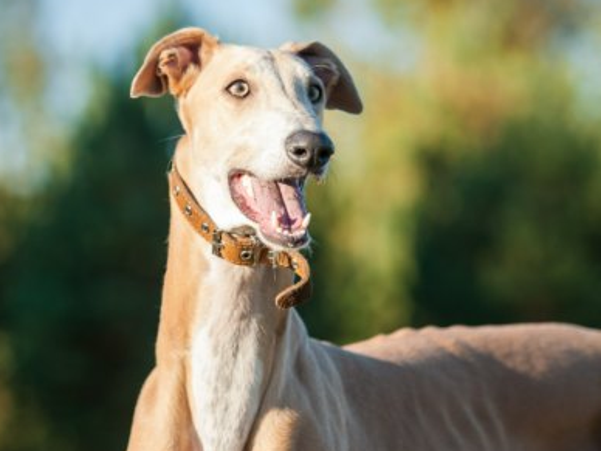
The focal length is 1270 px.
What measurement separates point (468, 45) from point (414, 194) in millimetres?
3078

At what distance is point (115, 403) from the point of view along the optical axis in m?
15.9

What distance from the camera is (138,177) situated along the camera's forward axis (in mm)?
15888

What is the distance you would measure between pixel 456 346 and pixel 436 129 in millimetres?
13405

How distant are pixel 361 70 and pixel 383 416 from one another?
2190 centimetres

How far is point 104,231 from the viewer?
51.5ft

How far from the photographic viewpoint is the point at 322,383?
4.22m

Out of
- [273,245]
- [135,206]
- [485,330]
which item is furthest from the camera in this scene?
[135,206]

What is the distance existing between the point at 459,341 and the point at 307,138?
175 centimetres

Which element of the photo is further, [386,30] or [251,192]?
[386,30]

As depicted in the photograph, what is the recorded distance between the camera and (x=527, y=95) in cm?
1845

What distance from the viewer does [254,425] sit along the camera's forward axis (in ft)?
12.8

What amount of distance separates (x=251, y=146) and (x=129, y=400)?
12.5m

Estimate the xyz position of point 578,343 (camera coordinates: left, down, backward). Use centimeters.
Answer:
(-114, 48, -517)

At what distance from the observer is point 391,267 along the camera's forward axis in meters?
17.6

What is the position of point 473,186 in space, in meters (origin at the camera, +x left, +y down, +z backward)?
(-2.38, -0.53, -17.54)

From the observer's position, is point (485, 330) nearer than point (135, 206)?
Yes

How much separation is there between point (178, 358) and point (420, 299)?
13240mm

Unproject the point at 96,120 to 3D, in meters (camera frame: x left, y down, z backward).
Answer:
(2.55, -1.32, -16.14)

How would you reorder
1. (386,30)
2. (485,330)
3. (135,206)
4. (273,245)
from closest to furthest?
(273,245) → (485,330) → (135,206) → (386,30)

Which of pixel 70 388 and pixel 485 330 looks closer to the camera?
pixel 485 330

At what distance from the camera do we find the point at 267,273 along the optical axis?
397 centimetres

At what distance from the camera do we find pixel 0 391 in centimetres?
1795
